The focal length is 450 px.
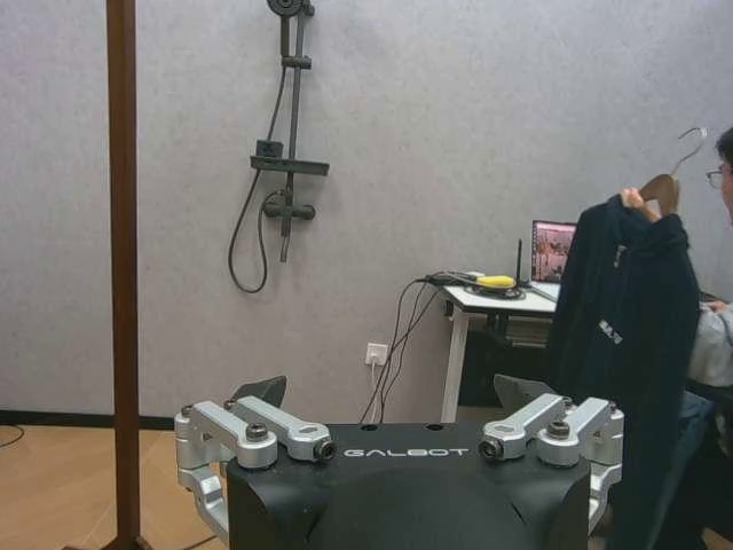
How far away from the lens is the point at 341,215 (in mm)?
1755

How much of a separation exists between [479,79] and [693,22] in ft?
2.775

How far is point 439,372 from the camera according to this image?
189.2 cm

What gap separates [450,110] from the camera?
1.710 meters

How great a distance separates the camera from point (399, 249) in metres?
1.795

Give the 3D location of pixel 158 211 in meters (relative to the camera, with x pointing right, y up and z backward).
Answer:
(-0.787, 0.266, -1.698)

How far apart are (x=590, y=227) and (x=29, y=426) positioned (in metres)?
2.137

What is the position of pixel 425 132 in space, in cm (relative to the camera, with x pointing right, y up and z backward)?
(21.9, 56.9, -171.9)

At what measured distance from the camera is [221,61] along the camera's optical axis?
1.618 meters

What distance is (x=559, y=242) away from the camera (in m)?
1.646

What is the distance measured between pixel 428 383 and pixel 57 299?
1503 millimetres

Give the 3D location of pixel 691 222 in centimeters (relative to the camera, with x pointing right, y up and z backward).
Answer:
(132.0, 24.3, -183.3)

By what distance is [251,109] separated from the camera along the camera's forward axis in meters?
1.656

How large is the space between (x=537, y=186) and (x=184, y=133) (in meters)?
1.359

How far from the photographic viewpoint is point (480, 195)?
1.778m

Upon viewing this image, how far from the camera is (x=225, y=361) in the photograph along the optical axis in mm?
1827

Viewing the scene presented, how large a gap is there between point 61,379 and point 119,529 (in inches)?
37.76

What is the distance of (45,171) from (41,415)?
0.969m
